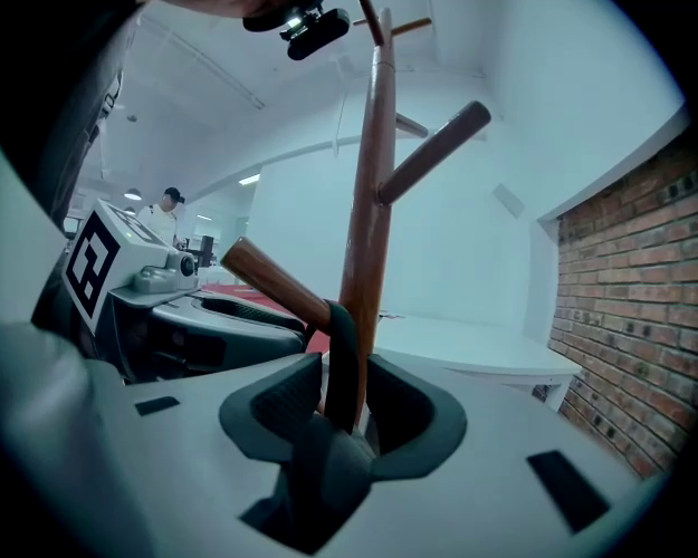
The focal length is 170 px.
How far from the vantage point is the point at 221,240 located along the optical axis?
251.4 centimetres

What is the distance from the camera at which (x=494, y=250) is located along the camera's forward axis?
86.0 cm

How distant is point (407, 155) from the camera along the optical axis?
3.542 ft

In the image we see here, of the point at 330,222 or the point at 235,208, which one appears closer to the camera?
the point at 330,222

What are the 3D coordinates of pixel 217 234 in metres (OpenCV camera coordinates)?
(-2.706, -0.902, 2.887)

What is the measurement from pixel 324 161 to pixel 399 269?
1.167 meters

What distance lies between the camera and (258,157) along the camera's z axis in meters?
1.640

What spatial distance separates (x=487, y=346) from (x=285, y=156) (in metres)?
2.207

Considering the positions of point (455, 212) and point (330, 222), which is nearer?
point (455, 212)

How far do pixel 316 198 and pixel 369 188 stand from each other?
1406 millimetres

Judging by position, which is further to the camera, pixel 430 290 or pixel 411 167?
pixel 430 290

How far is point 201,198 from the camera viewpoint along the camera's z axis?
97.55 inches

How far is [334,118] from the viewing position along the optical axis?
1.270 meters

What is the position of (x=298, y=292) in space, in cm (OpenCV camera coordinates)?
(-3.0, 0.9, 10.0)

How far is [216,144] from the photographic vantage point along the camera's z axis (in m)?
2.148

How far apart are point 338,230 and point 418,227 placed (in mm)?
577

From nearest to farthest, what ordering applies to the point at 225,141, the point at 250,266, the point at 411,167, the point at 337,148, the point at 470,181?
1. the point at 250,266
2. the point at 411,167
3. the point at 470,181
4. the point at 337,148
5. the point at 225,141

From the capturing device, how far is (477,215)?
0.902m

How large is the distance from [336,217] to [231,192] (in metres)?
2.427

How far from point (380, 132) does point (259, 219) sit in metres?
1.856

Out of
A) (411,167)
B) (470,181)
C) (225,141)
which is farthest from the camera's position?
(225,141)

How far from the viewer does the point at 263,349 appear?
87 millimetres

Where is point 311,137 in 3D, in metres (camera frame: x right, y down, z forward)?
(-0.371, -1.401, 1.360)
